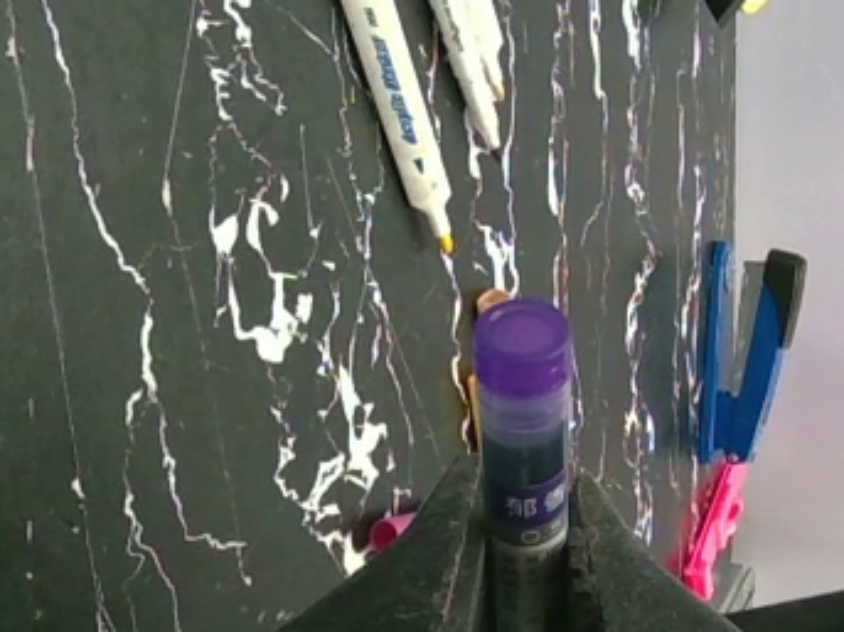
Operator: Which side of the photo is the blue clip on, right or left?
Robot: right
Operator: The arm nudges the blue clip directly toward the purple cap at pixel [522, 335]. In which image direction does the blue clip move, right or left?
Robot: left
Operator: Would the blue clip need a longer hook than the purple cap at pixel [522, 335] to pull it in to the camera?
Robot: yes
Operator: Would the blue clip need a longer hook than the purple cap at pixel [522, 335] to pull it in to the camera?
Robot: yes
